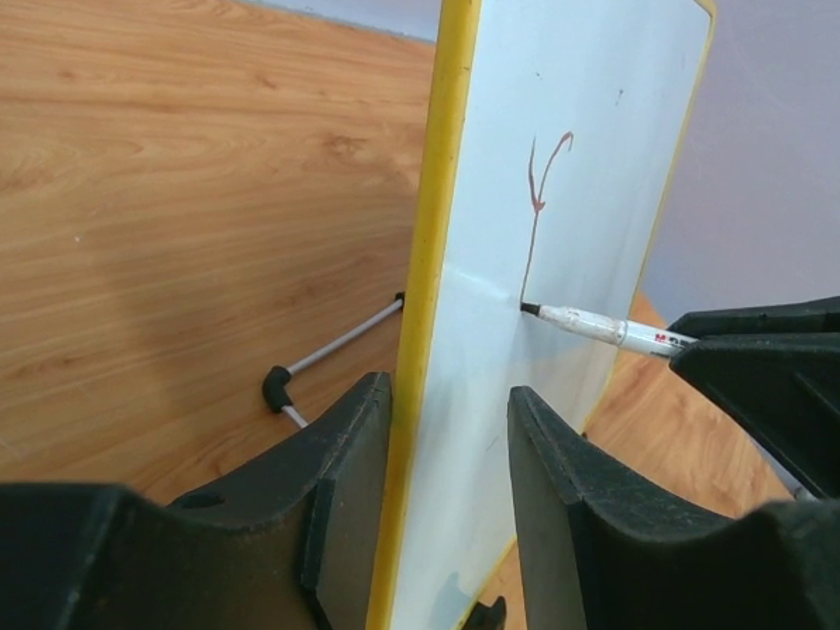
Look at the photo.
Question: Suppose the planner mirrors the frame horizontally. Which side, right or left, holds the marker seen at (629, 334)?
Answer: Left

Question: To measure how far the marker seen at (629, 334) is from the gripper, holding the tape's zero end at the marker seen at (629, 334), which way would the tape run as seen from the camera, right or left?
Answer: Left

